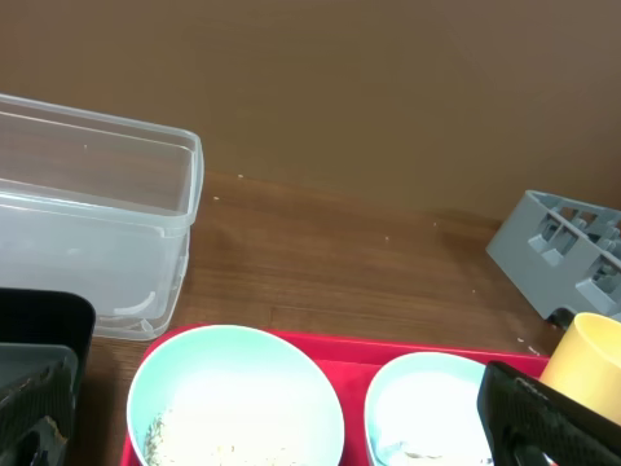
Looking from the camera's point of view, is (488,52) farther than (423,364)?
Yes

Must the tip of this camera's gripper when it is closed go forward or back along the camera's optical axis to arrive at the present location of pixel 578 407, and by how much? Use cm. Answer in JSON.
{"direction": "back", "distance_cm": 2.1}

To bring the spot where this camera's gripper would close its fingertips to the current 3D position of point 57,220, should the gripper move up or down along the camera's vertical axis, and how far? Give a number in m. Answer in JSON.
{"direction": "up", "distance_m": 0.042}

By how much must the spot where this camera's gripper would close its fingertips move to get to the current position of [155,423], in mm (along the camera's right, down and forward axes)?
(-84, 80, 147)

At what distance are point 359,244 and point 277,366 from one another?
28.1 cm

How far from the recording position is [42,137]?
38.2 centimetres

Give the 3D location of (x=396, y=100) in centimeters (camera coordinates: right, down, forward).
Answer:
(11.8, -18.5, 59.6)

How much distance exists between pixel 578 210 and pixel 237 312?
52.8 centimetres

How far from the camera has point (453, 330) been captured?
0.44m

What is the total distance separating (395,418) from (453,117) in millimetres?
461

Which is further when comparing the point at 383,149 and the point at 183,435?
the point at 383,149

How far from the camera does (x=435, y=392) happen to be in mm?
342

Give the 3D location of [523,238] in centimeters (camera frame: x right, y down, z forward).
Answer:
(27.7, 0.8, 56.9)

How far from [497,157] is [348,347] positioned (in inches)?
18.06

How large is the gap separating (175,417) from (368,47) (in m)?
0.49

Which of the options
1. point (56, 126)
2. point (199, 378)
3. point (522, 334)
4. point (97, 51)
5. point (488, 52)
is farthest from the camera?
point (488, 52)

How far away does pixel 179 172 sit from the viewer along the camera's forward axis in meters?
0.42

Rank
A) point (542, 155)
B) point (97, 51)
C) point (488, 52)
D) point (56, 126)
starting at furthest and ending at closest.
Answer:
point (542, 155)
point (488, 52)
point (97, 51)
point (56, 126)

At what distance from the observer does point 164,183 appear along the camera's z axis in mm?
428

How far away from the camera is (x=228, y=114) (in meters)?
0.57

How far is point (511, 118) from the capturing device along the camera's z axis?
63.7cm

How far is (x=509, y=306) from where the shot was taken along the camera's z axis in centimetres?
51.5

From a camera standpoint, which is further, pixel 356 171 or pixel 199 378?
pixel 356 171

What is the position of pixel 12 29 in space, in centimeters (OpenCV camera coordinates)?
(-36.0, -24.6, 47.6)

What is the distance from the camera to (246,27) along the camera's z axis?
52.0 centimetres

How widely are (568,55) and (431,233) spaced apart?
30.5 cm

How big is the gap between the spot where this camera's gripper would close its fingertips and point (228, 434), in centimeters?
18.0
